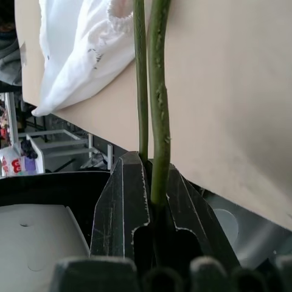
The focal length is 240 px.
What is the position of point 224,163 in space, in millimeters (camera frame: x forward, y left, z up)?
(154, -48, -11)

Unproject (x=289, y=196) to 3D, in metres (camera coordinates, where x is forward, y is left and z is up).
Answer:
(0.127, -0.072, -0.025)

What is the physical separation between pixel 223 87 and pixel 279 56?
0.033 m

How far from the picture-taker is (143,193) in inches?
2.55

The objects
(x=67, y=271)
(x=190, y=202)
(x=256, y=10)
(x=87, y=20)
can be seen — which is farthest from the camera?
(x=87, y=20)

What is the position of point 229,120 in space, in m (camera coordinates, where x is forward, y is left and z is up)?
(0.147, -0.049, 0.015)

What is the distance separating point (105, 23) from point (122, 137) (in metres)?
0.106

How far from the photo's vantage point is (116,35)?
194 millimetres

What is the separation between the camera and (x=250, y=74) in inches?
5.21

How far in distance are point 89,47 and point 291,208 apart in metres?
0.188

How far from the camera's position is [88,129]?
1.050 ft

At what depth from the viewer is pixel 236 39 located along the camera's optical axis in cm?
13.6

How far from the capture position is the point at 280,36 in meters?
0.119

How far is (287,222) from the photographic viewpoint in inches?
5.11

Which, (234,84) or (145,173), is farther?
(234,84)

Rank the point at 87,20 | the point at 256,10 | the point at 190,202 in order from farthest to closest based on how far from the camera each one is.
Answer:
the point at 87,20, the point at 256,10, the point at 190,202

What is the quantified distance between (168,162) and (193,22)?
0.413 ft

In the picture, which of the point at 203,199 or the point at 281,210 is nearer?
the point at 203,199

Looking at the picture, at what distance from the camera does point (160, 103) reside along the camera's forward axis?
2.24 inches

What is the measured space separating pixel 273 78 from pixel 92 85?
7.10 inches

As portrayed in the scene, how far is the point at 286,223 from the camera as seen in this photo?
0.131 meters

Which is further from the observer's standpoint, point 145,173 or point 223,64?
point 223,64

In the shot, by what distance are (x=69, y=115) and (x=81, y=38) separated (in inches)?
7.32
